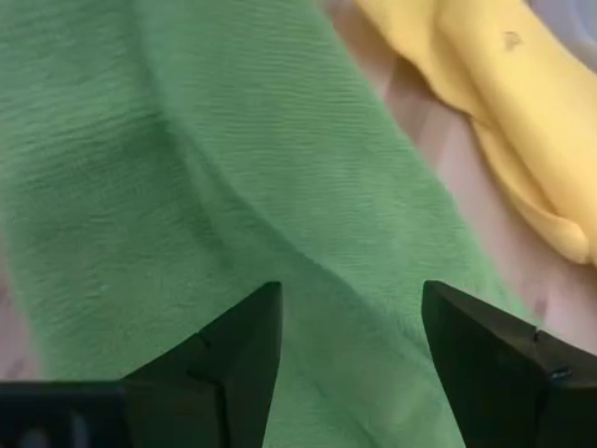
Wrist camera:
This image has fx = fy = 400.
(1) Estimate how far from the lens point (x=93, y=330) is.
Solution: ~0.124 meters
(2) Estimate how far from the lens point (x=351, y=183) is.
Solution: ~0.147 meters
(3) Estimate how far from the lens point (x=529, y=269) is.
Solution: ~0.217 meters
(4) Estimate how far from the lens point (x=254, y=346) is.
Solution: ~0.074 meters
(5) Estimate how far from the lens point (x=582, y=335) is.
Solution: ~0.216 meters
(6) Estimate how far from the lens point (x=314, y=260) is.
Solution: ~0.144 meters
